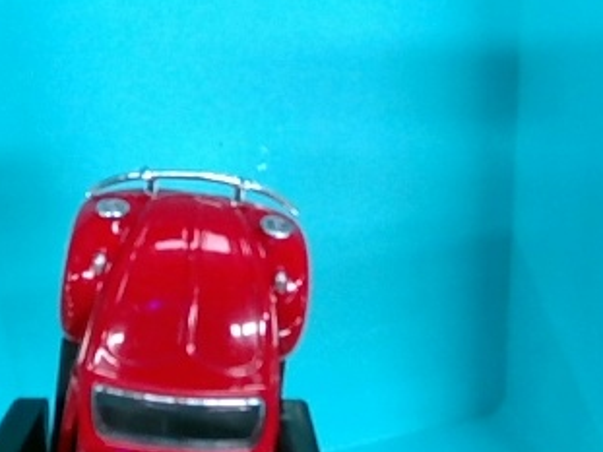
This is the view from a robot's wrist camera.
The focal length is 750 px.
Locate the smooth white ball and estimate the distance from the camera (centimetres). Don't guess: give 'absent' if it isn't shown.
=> absent
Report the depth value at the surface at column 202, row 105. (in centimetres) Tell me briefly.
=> 27.8 cm, roughly.
